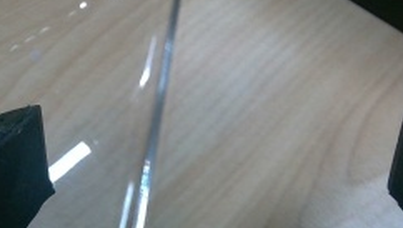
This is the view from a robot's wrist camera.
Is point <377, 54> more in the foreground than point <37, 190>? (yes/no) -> no
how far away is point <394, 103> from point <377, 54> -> ~1 inch
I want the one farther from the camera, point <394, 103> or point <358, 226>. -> Point <394, 103> is the farther one.
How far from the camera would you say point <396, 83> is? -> Somewhere near 6 inches.
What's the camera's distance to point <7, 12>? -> The depth is 7 inches.
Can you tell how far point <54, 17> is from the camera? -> About 7 inches.
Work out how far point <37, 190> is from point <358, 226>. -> Straight line: 4 inches.
